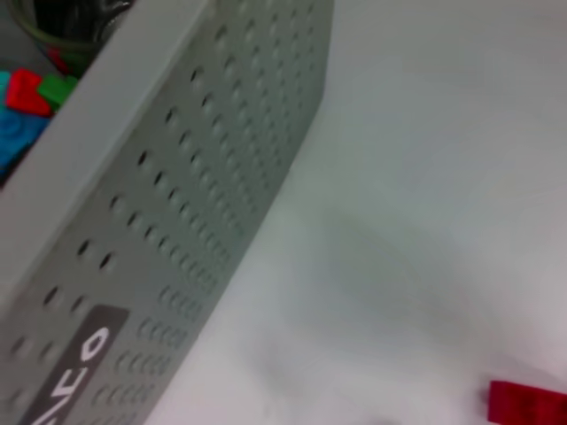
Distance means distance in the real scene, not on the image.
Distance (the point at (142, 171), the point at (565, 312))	18.6 cm.
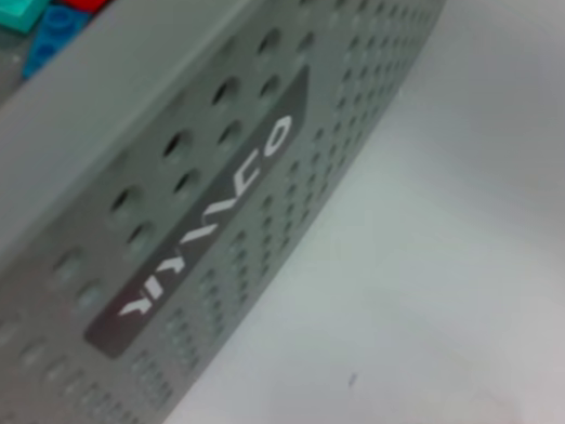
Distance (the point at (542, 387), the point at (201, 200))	14.8 cm.
